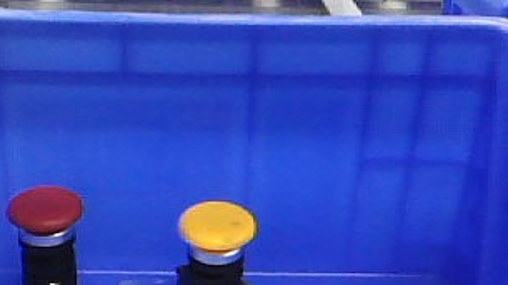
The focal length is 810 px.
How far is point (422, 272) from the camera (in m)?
0.48
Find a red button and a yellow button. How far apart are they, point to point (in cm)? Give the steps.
Red button: pixel (45, 210), depth ≈ 40.5 cm
Yellow button: pixel (215, 225), depth ≈ 39.3 cm
Difference in the image plane ≈ 8.5 cm
Depth difference = 40.5 - 39.3 = 1.2 cm
Distance = sqrt(difference in the image plane^2 + depth difference^2) = sqrt(8.5^2 + 1.2^2) = 8.6 cm
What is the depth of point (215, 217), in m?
0.40
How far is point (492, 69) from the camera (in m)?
0.42
